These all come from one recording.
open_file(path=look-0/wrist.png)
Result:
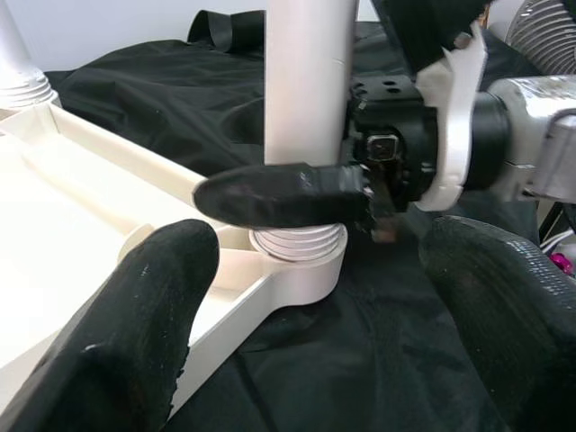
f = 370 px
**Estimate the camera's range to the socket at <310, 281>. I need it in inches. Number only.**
8.7

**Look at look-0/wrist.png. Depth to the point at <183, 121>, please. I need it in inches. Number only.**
14.6

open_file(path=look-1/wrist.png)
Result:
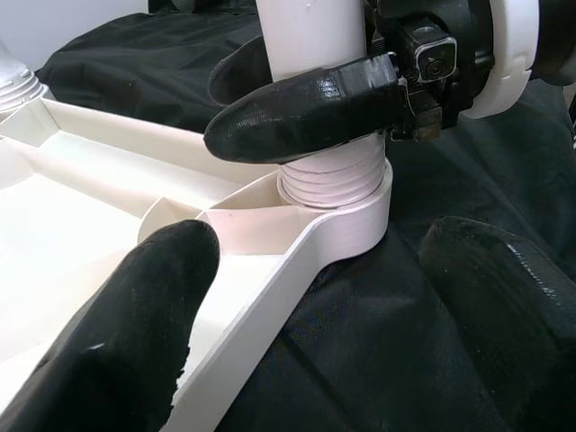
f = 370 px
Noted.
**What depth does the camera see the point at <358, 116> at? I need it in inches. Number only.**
4.5

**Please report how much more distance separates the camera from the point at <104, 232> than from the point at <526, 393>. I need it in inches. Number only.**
7.1

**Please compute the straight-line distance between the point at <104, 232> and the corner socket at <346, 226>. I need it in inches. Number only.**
6.5

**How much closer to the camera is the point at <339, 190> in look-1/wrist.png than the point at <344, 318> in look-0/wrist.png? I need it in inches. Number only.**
2.5

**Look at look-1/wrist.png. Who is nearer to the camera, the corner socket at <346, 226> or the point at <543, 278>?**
point at <543, 278>

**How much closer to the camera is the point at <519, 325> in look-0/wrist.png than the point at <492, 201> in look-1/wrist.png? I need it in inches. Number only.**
6.4

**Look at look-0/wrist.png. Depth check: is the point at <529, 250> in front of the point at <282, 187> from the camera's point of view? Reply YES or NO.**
YES

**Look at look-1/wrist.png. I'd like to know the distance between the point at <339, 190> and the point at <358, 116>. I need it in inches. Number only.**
2.4

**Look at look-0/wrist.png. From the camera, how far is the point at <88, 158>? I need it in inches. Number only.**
12.7

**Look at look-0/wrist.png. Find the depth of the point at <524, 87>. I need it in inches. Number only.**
6.2

